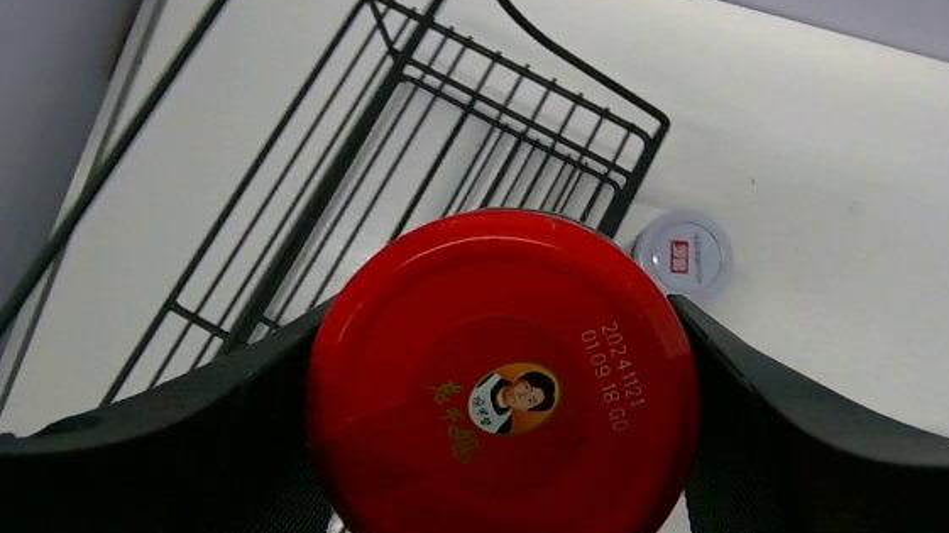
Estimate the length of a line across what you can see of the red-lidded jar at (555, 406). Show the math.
Physical span ≈ 6.3 cm
Opposite edges: (308, 406), (697, 406)
Span in the image = 697 − 308 = 389 px
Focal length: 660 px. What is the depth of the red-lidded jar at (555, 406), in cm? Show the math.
Distance = focal length × physical span / span in the image = 660 × 6.3 / 389 = 10.7 cm
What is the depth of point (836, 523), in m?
0.061
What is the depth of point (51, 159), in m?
0.513
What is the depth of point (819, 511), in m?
0.065
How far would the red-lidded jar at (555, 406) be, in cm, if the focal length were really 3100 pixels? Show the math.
Distance = focal length × physical span / span in the image = 3100 × 6.3 / 389 = 50.2 cm
